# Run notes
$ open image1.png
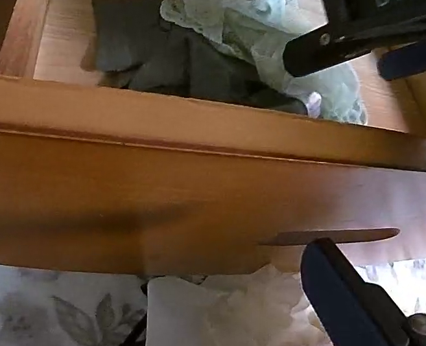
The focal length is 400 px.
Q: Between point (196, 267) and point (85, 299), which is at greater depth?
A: point (85, 299)
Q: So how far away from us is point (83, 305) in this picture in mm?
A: 316
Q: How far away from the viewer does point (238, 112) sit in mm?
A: 119
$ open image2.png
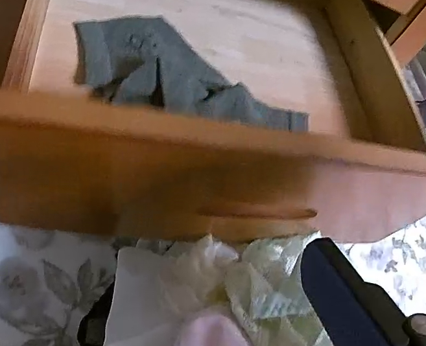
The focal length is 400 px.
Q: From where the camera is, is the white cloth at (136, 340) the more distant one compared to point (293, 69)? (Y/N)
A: N
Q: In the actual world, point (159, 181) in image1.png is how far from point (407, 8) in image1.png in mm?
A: 102
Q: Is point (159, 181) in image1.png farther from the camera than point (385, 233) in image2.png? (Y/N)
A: N
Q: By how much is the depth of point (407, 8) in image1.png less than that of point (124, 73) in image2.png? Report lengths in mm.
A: 169
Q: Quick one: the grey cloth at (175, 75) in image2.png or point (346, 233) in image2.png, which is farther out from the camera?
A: point (346, 233) in image2.png
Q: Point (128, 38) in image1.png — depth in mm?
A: 231
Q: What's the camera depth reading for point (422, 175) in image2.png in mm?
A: 259
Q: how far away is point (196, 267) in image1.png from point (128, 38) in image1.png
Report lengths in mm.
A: 144
